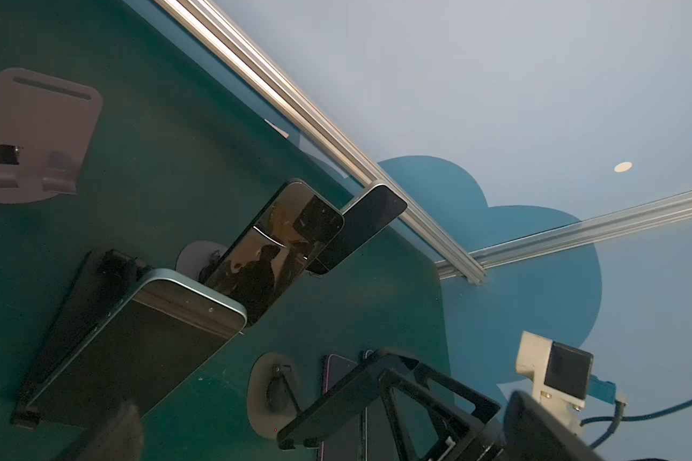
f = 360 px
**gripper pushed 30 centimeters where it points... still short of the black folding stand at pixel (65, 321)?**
No

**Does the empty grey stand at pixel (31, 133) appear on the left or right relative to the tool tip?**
left

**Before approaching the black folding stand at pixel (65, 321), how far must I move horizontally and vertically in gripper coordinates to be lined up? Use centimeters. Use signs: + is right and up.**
[-19.2, -11.0]

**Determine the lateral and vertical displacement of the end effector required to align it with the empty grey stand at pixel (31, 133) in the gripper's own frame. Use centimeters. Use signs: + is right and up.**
[-18.9, 2.0]

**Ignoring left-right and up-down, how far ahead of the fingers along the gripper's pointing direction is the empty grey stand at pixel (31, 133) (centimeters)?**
17.4

